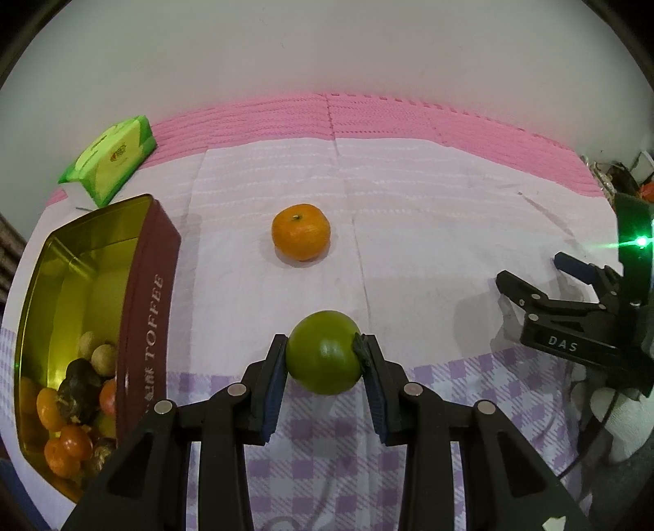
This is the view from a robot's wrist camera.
Say which is more distant from the camera: the green round fruit at (321,358) or the orange at (301,231). -> the orange
What's the grasp width for the orange at (301,231)? Use millimeters. -> 39 millimetres
